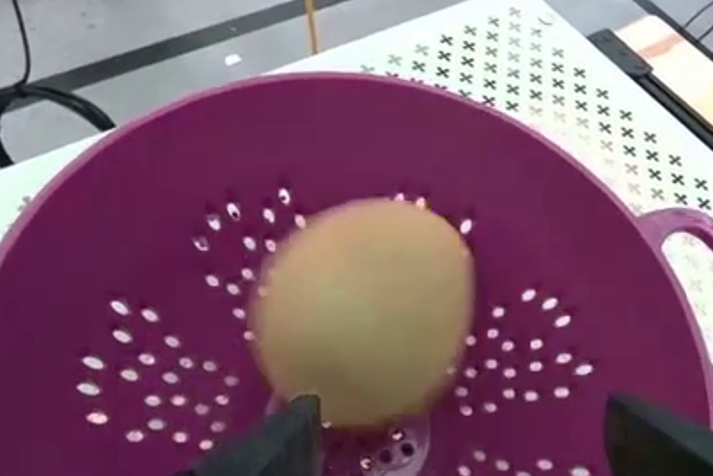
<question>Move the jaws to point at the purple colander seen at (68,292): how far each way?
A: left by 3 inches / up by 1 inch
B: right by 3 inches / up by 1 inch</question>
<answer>A</answer>
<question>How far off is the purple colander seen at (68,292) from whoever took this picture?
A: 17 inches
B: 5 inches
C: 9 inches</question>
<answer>B</answer>
